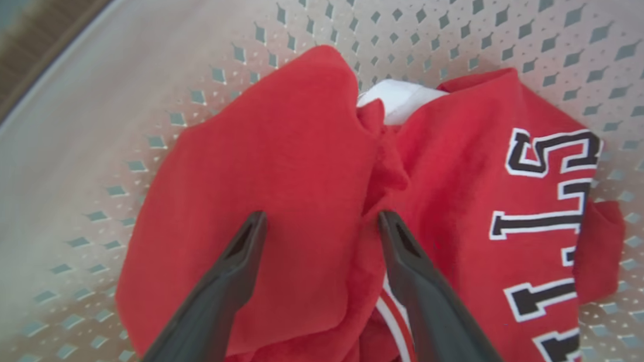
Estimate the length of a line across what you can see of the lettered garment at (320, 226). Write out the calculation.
Actual size: about 23.5 cm
Opposite edges: (134, 226), (624, 226)
Apparent size = 624 - 134 = 490 px
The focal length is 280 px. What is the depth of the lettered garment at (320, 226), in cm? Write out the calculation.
Depth = focal length * actual size / apparent size = 280 * 23.5 / 490 = 13.4 cm
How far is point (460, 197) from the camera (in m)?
0.12
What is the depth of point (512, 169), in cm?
12.9
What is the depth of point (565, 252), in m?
0.13
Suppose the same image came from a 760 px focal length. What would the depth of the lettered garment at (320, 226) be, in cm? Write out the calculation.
Depth = focal length * actual size / apparent size = 760 * 23.5 / 490 = 36.4 cm
